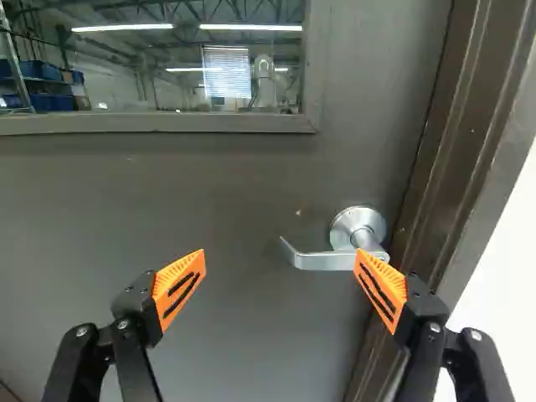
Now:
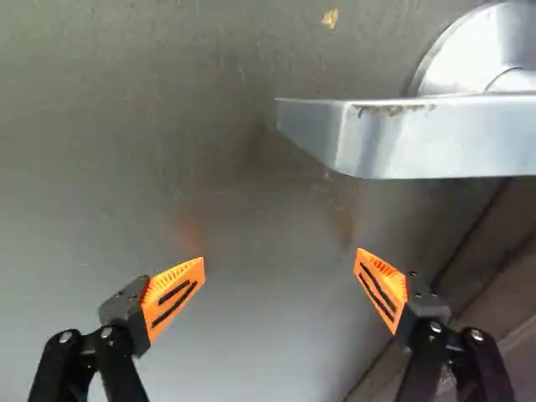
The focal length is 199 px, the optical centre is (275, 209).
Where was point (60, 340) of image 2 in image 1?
on the gripper
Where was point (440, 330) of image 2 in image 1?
on the gripper
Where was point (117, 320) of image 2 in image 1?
on the gripper
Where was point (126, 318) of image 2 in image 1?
on the gripper
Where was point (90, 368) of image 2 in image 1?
on the gripper
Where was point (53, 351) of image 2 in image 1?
on the gripper
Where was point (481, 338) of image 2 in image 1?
on the gripper
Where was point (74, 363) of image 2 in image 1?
on the gripper
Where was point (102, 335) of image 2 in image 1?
on the gripper
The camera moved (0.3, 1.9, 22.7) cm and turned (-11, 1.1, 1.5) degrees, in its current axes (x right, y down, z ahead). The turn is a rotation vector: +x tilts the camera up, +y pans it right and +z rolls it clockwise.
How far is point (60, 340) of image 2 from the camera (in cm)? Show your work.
In image 1: it moves with the camera, so can't triangulate
Depth by eye: about 9.2 cm
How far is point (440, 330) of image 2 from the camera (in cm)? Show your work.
In image 1: it moves with the camera, so can't triangulate
Depth by eye: about 10.1 cm
